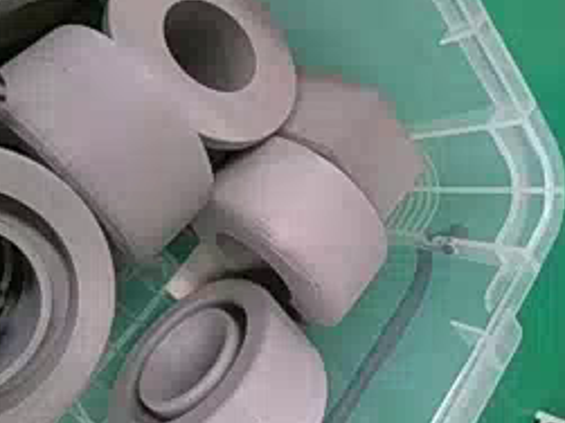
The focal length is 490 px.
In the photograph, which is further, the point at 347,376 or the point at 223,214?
the point at 347,376

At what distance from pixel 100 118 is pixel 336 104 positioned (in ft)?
0.41

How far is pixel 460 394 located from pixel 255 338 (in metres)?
0.09

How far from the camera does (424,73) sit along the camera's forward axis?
0.769 ft

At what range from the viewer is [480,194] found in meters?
0.27

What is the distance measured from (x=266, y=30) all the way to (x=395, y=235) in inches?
5.35

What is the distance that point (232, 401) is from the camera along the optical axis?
19.4 cm

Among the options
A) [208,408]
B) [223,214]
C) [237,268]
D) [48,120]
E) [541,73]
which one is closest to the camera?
[48,120]

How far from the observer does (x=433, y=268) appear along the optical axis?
26.3 cm

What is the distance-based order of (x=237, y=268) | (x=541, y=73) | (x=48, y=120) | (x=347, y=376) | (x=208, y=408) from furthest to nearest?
1. (x=541, y=73)
2. (x=237, y=268)
3. (x=347, y=376)
4. (x=208, y=408)
5. (x=48, y=120)

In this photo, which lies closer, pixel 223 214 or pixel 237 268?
pixel 223 214

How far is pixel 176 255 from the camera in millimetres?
285

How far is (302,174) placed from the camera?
224 mm

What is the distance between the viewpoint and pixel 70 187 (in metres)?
0.16

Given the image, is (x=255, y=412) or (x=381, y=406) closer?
(x=255, y=412)

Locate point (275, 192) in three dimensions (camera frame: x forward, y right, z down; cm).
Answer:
(21.8, -0.4, -0.9)

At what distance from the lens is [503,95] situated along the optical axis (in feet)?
0.73

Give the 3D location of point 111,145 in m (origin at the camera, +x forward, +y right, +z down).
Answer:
(0.163, -0.060, -0.023)

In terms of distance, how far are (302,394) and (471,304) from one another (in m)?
0.09

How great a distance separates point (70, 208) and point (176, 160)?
1.75 inches

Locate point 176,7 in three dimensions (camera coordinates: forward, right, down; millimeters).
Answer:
(221, -50, -96)

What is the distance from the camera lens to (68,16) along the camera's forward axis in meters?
0.21
